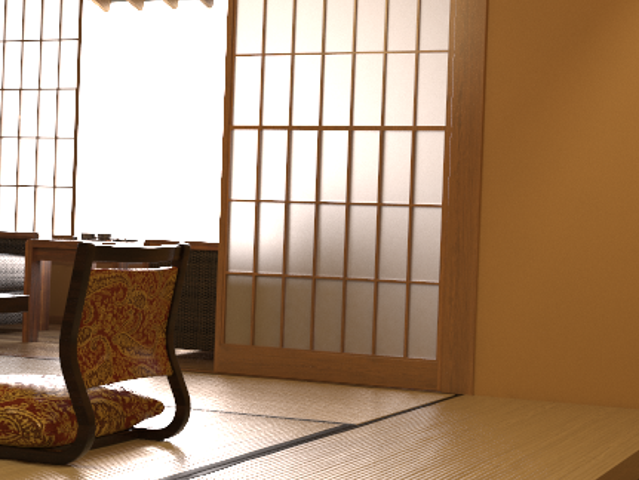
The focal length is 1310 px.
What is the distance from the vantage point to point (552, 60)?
4.77 meters

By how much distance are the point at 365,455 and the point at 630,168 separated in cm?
173

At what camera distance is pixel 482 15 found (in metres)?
4.88

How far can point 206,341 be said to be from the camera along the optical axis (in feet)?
19.0

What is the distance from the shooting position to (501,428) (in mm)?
4052

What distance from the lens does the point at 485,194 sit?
488 centimetres

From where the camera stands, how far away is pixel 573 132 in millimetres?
4739

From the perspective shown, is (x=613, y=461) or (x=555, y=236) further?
(x=555, y=236)

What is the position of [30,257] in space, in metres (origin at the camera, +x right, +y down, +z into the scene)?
(-1.39, 0.08, 6.43)

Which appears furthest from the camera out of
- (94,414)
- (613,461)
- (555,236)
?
(555,236)

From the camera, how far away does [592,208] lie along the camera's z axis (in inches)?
185

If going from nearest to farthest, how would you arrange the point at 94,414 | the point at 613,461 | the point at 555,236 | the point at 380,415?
the point at 94,414 → the point at 613,461 → the point at 380,415 → the point at 555,236

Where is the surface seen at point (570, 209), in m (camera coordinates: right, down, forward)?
(0.91, -0.11, 4.74)

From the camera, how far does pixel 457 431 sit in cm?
396

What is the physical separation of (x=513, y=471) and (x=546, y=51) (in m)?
1.98

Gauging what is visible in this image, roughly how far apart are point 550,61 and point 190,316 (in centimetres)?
201

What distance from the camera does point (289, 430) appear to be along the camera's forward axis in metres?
3.90

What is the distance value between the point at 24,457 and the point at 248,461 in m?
0.55

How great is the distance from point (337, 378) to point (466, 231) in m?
0.79

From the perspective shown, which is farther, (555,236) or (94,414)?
(555,236)

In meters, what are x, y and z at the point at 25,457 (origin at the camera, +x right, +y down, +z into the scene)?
(-0.72, 0.53, 3.26)

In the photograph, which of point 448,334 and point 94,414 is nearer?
point 94,414

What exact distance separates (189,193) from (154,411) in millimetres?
10846
